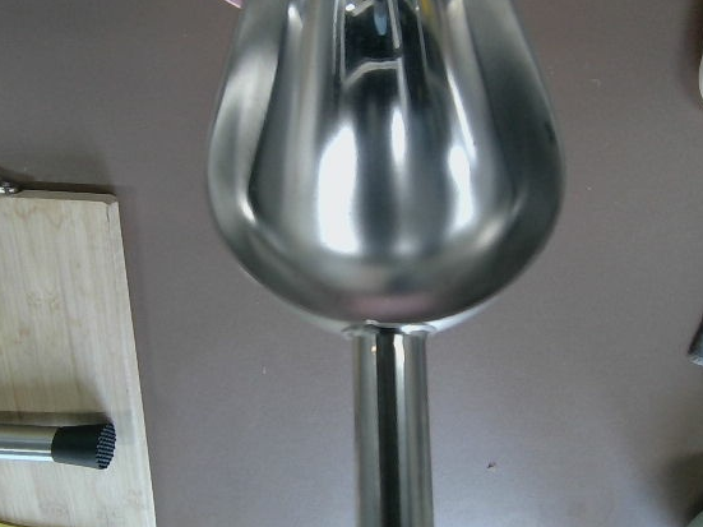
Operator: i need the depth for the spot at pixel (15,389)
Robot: Roughly 41.4 cm.
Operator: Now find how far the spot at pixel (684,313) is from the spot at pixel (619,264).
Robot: Roughly 6.3 cm.
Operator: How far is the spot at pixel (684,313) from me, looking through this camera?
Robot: Roughly 40.9 cm.
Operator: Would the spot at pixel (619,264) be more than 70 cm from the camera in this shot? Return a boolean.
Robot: False
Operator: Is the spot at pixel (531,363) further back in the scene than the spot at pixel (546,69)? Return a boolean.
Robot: True
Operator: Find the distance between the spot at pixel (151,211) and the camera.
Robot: Roughly 38.0 cm.
